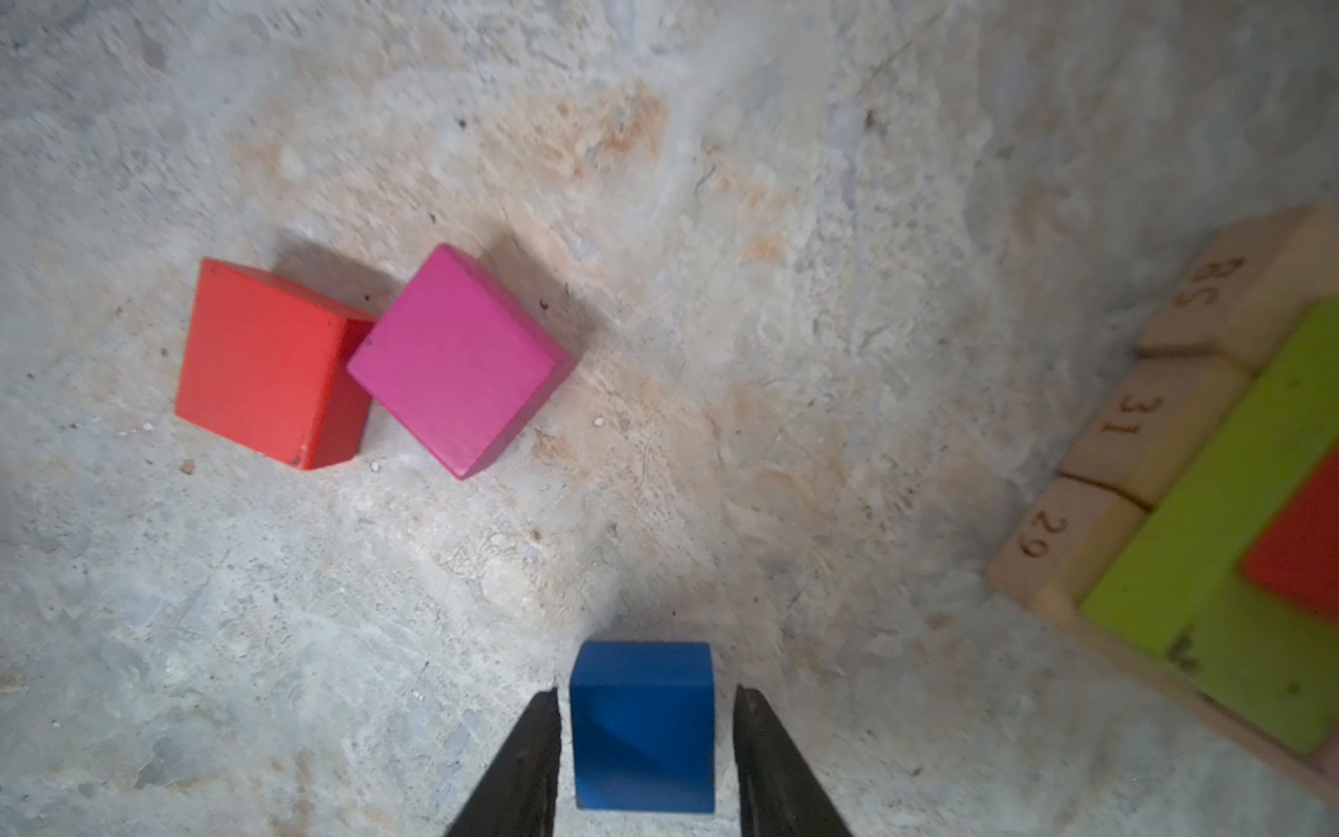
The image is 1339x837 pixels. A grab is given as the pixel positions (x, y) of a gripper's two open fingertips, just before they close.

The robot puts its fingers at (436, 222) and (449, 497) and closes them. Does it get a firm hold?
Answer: Yes

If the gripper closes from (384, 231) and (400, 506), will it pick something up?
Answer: Yes

